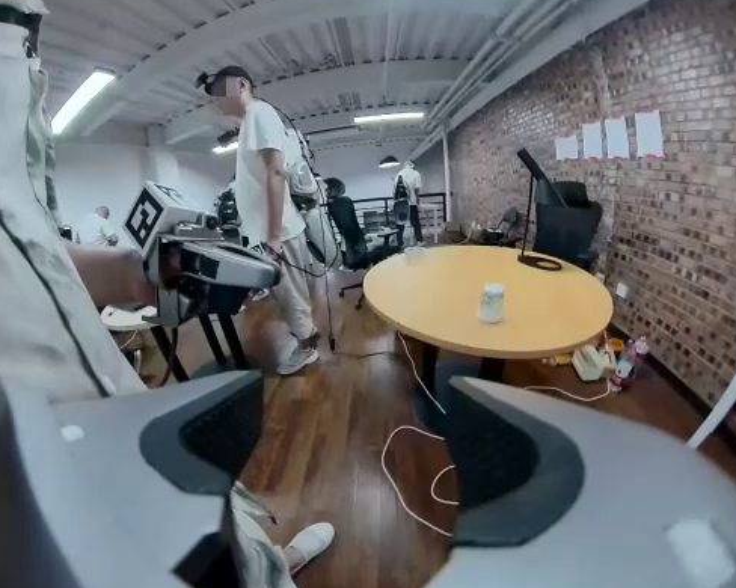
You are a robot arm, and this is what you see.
Question: Where in the image do you see a person, and how far from the camera (in m)?
Answer: (270, 208), 0.94 m

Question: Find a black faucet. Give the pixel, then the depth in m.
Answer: black faucet not visible

